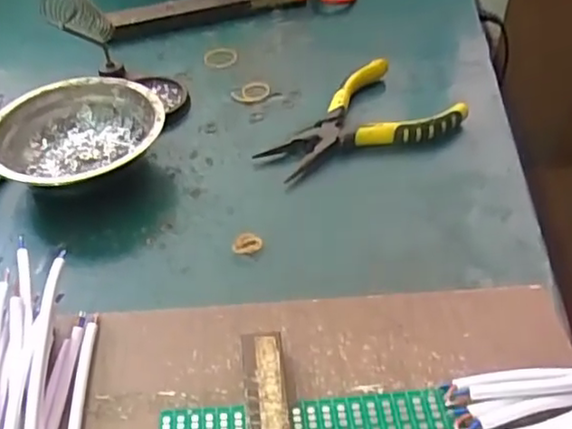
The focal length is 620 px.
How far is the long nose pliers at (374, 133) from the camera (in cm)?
45.5
